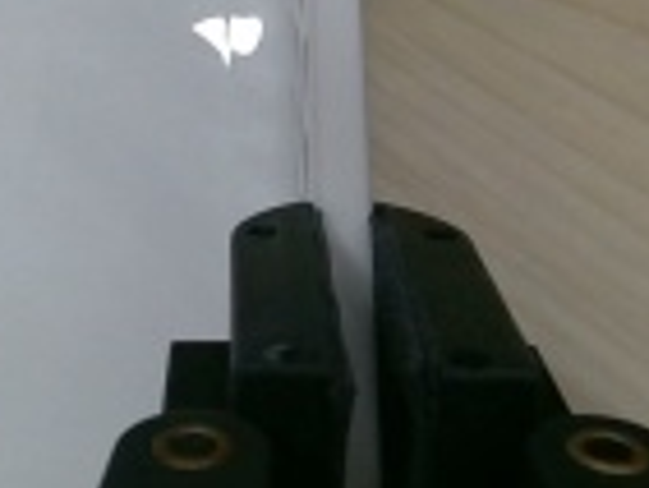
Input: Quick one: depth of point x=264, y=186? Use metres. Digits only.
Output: 0.189
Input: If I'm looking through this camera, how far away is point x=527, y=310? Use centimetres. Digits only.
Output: 18.0
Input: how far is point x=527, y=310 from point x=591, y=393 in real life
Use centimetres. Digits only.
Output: 1.8
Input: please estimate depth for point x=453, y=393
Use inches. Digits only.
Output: 2.9
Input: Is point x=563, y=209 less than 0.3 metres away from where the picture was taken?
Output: Yep.
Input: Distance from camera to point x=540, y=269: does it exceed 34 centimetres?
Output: Nope.
